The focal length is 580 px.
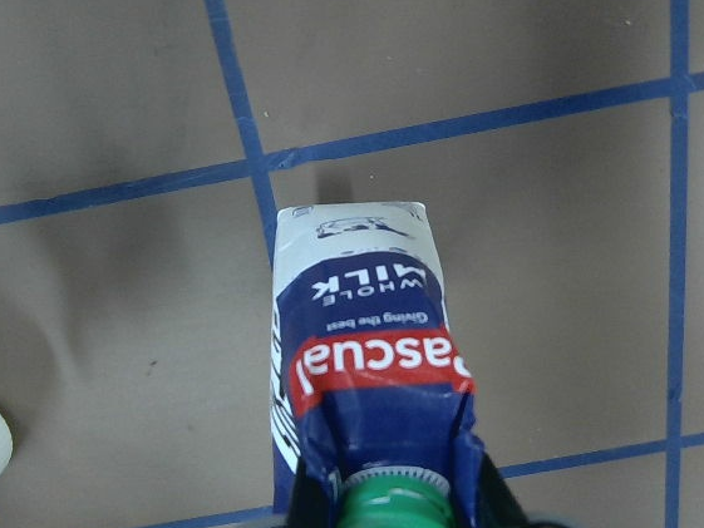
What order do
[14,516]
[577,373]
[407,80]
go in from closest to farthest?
1. [407,80]
2. [577,373]
3. [14,516]

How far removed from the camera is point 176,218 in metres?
0.33

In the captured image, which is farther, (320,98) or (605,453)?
(605,453)

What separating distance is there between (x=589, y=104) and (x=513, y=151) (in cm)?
4.6

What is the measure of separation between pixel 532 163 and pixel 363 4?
126 mm

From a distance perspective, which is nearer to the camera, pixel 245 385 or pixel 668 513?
pixel 245 385

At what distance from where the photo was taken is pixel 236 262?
0.34 m

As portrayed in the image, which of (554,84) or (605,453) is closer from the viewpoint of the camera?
(554,84)

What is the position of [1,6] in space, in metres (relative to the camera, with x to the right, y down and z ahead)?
(-0.177, -0.130, 0.296)

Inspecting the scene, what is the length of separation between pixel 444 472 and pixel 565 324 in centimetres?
25.0

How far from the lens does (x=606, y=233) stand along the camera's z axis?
34.5 centimetres

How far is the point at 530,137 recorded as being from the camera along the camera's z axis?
1.068 ft

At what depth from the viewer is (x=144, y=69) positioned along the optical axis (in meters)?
0.31

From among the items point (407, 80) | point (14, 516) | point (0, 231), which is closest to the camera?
point (407, 80)

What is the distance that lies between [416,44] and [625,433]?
0.945 feet

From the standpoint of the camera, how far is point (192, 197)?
331 millimetres

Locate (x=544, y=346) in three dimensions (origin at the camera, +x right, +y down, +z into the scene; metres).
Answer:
(0.122, 0.053, 0.369)

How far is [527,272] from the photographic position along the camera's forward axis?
35.2 centimetres

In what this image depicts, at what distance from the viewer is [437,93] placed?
1.037 ft

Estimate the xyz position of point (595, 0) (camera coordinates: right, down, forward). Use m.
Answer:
(0.126, -0.136, 0.304)

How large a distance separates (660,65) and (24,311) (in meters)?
0.39

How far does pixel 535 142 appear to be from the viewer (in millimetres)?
326

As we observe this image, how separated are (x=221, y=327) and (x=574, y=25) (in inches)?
10.26
